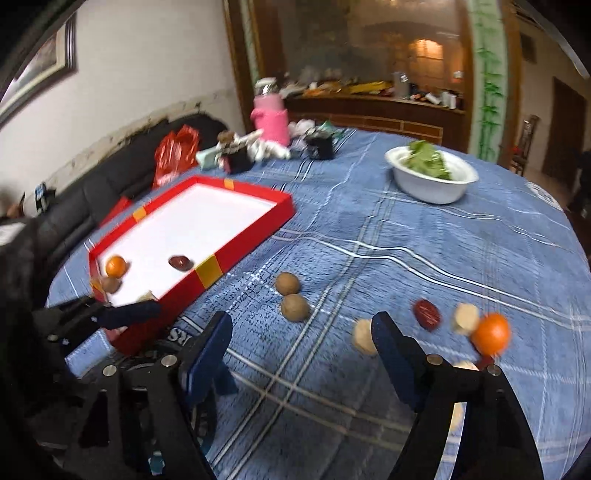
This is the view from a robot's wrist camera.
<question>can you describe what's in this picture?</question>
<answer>black gripper jaws reach over a table with a blue patterned cloth, where there are scattered nuts and small fruits, a red-edged white tray and a white bowl of greens.</answer>
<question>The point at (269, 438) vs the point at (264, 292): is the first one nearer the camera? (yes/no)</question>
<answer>Yes.</answer>
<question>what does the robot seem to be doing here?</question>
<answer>it looks like it's sorting or moving small food items like nuts and little orange fruits around a table and a tray.</answer>
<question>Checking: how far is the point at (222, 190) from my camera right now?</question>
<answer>37 cm.</answer>
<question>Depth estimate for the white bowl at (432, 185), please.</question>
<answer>26 cm.</answer>
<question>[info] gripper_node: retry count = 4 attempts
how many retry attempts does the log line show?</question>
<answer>4 attempts</answer>
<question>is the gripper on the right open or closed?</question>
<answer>its jaws are open, with nothing held between them.</answer>
